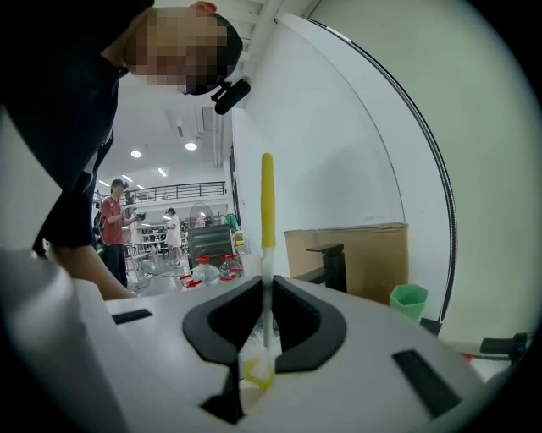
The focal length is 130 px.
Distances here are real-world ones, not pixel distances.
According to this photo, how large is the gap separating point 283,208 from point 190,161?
6.632m

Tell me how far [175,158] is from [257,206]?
20.441ft

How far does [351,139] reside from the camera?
31.2 cm

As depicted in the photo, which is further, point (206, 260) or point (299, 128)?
point (206, 260)

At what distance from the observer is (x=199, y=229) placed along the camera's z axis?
1.332 m

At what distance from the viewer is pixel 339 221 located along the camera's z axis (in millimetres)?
393

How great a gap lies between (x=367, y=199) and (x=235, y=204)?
559.5cm

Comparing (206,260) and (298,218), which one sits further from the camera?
(206,260)

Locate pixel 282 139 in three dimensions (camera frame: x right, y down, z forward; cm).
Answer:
(6.5, -43.4, 68.0)

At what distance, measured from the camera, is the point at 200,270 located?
109.8 cm

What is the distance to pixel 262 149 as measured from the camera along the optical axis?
1000 mm

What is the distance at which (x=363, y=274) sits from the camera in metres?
0.284

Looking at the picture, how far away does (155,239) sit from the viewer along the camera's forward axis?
4996mm

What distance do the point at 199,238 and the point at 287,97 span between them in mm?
1490

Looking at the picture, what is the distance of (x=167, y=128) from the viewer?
134.33 inches

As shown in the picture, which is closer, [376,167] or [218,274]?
[376,167]

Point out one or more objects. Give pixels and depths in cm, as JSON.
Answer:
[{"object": "brush", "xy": [268, 203], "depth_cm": 10.6}]

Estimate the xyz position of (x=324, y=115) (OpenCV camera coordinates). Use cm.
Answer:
(19.5, -35.8, 37.8)
